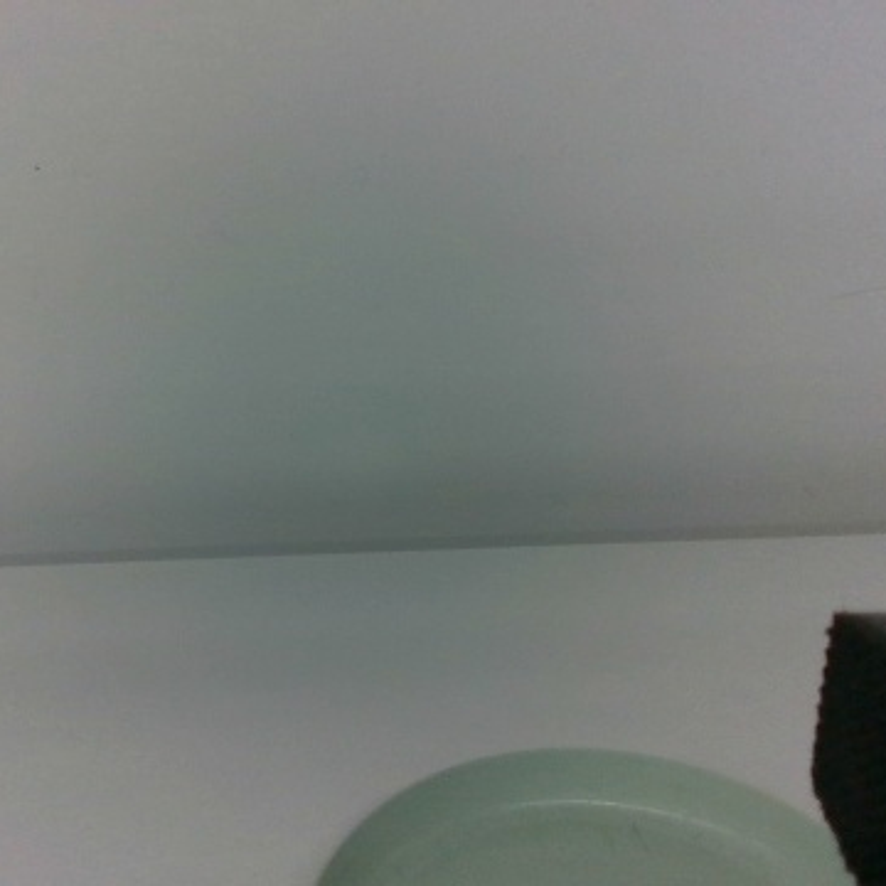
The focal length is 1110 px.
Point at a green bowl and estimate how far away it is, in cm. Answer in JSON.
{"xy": [535, 815], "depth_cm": 41.7}
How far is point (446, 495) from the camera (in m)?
0.683
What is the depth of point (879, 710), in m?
0.106
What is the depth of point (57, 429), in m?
0.658
